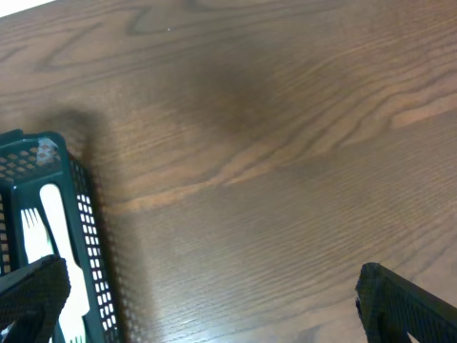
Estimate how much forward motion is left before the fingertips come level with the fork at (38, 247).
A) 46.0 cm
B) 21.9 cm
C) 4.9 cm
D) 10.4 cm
B)
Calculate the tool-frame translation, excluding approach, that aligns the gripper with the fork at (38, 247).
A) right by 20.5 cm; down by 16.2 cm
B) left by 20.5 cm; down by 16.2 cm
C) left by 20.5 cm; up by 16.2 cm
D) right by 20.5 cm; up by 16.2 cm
B)
